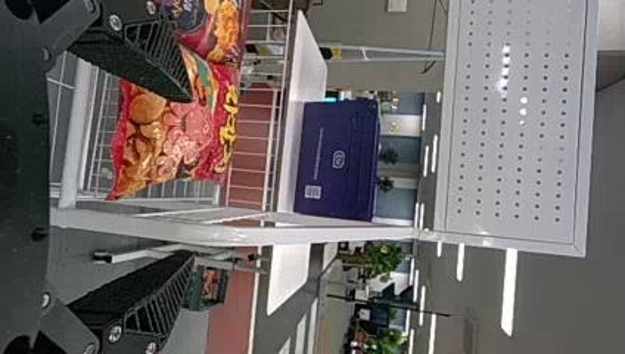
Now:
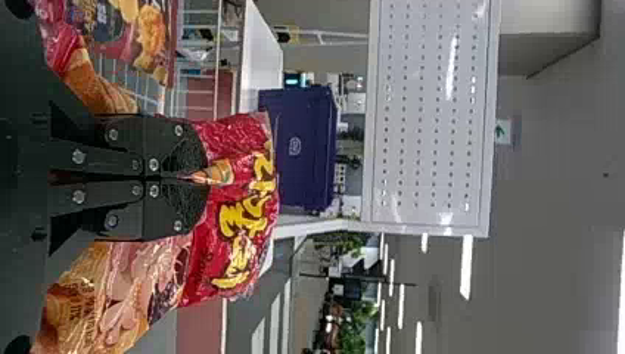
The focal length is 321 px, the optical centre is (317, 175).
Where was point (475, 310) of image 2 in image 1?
[516, 344]
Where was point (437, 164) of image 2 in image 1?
[522, 171]
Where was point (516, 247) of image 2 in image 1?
[569, 280]
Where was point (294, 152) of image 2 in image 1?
[337, 165]
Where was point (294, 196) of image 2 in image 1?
[337, 208]
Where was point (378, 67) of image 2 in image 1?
[456, 65]
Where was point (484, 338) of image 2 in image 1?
out of view
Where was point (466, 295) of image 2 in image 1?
[508, 330]
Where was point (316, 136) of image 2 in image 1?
[360, 150]
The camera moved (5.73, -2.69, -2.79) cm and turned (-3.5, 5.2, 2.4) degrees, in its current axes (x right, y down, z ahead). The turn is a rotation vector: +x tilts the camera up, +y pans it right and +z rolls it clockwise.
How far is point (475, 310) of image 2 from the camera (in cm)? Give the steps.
In image 1: (516, 344)
Lens distortion: small
With the camera's turn undone = (516, 344) rotated by (3.5, -5.2, -2.4) degrees = (479, 305)
Disparity in y = 305 - 310 = -5 px, too small to triangulate
Depth by eye ≈ 349.0 cm
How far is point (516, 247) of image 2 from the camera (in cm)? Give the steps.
In image 1: (569, 280)
Lens distortion: small
With the camera's turn undone = (569, 280) rotated by (3.5, -5.2, -2.4) degrees = (525, 244)
Disparity in x = 525 - 516 = 9 px, too small to triangulate
Depth by eye ≈ 274.5 cm
